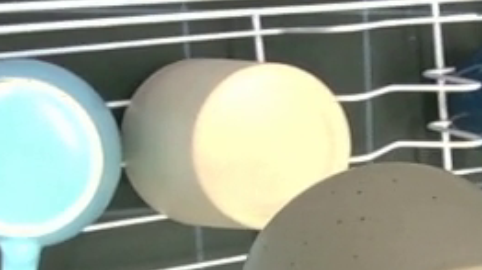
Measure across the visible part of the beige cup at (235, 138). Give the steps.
True span ≈ 6.0 cm
Edges: (232, 227), (239, 60)
Apparent span = √((239 − 232)² + (227 − 60)²) = 167 px
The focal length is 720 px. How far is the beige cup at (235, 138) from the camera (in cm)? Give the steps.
Depth = focal length × true span / apparent span = 720 × 6.0 / 167 = 25.9 cm
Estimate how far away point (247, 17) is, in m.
0.405
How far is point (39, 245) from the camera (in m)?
0.273
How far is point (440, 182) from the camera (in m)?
0.133
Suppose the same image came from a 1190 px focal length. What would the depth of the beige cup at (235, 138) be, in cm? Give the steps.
Depth = focal length × true span / apparent span = 1190 × 6.0 / 167 = 42.8 cm
